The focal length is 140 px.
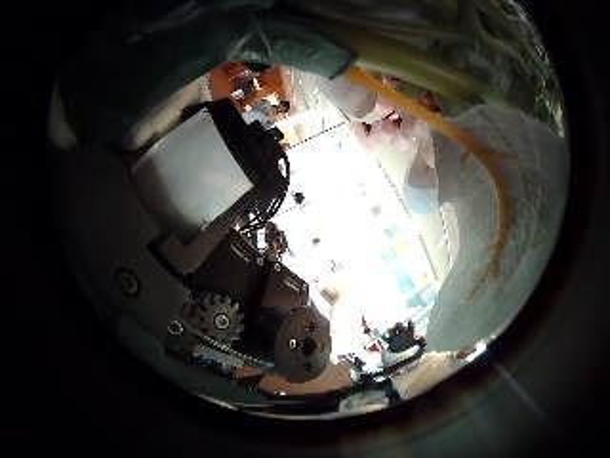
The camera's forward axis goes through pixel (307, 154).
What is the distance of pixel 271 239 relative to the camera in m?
0.368
